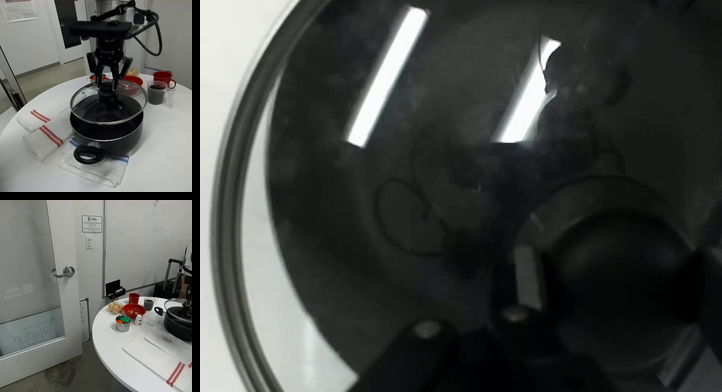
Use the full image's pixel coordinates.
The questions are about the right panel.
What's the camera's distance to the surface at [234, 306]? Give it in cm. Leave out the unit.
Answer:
21.4
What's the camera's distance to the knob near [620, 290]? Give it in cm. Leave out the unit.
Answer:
15.9
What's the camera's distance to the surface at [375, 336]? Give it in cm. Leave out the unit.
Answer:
27.5
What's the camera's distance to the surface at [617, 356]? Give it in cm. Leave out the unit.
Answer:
16.2
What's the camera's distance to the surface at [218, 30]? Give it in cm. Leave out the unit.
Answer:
35.5
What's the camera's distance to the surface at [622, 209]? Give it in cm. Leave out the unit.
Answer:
16.8
